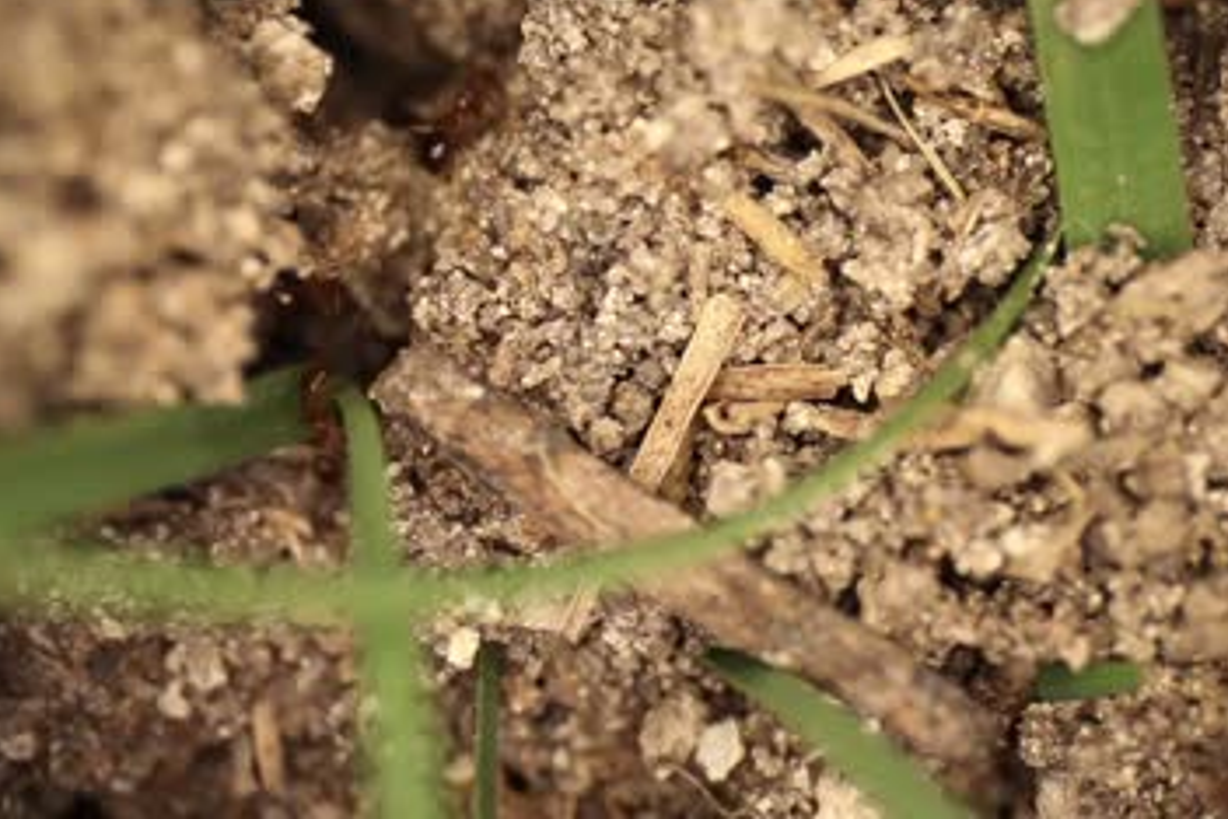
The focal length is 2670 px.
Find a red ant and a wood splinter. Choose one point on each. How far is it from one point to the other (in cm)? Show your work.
Red ant: at (463, 117), depth ≈ 9.6 cm
Wood splinter: at (690, 593), depth ≈ 8.8 cm
Offset in the image plane ≈ 1.8 cm
Depth offset = 9.6 − 8.8 = 0.8 cm
Distance = √(offset in the image plane² + depth offset²) = √(1.8² + 0.8²) = 2.0 cm
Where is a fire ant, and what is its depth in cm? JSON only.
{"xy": [323, 421], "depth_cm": 9.2}
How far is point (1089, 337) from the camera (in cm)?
8.6
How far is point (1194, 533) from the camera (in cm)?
8.6
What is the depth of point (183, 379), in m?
0.078
